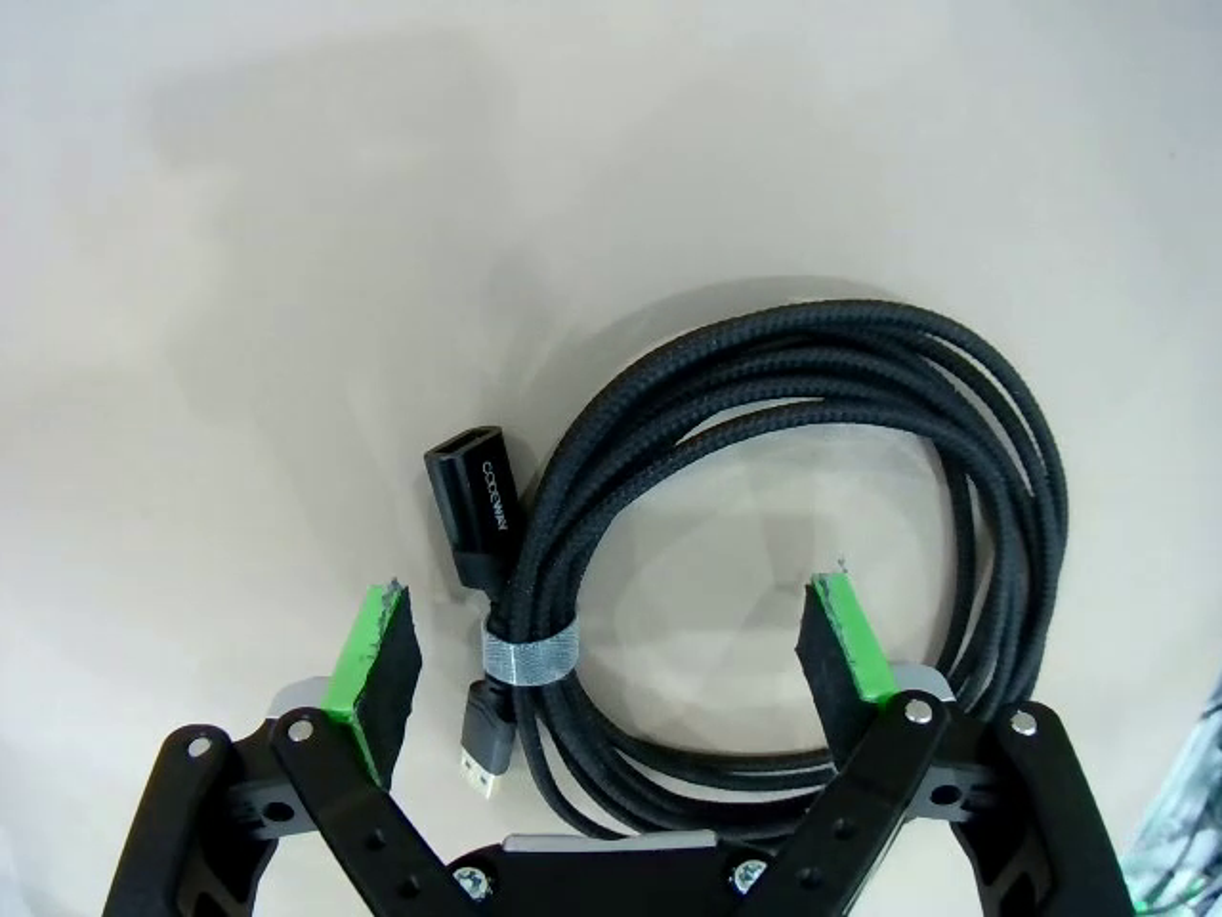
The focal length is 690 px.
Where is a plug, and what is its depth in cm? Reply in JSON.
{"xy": [468, 467], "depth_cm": 13.0}
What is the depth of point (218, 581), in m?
0.156
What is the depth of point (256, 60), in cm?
11.8
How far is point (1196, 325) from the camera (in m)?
0.134
